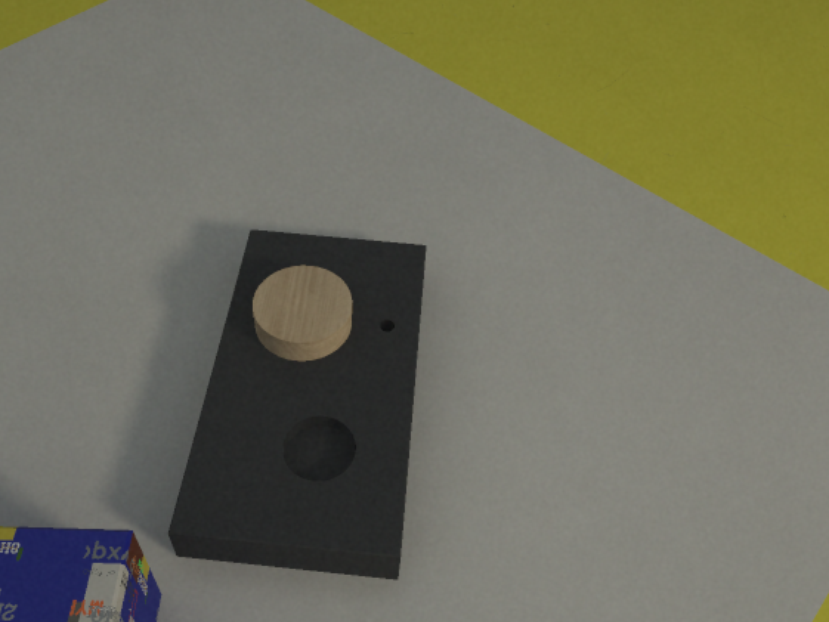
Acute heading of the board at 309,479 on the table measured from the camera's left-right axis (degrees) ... 86
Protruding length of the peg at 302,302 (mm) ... 9
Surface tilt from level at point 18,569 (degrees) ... 0
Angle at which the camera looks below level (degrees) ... 51
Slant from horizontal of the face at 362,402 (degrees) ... 0
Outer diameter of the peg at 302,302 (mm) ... 30
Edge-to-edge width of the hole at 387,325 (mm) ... 5
